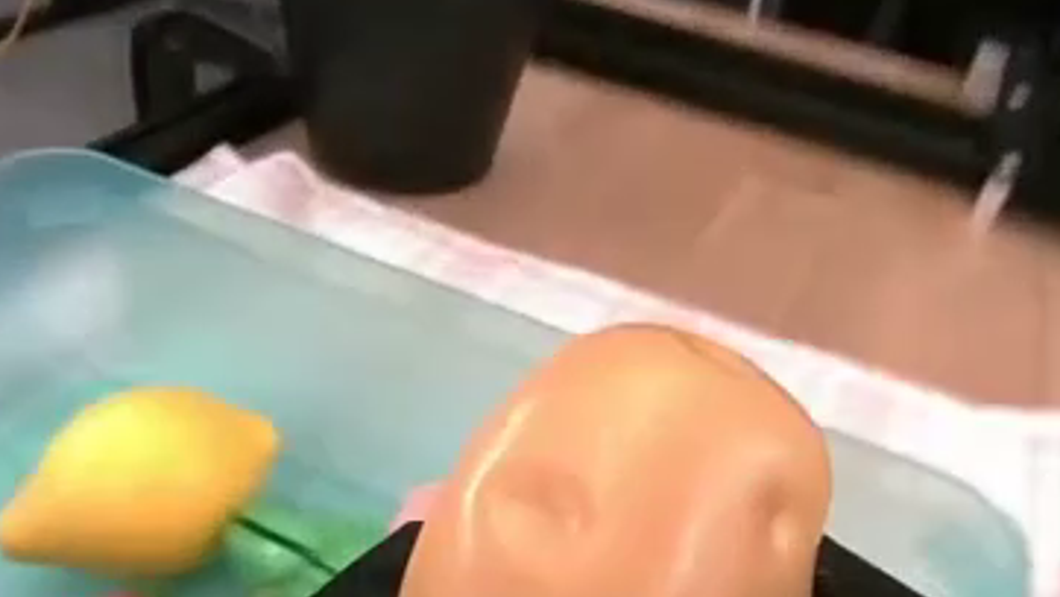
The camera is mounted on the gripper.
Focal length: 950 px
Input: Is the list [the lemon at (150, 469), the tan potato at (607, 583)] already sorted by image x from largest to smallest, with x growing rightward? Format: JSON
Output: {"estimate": "no"}
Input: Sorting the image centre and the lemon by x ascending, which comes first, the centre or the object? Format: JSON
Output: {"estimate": "the object"}
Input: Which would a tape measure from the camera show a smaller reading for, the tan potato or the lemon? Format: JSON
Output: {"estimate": "the tan potato"}
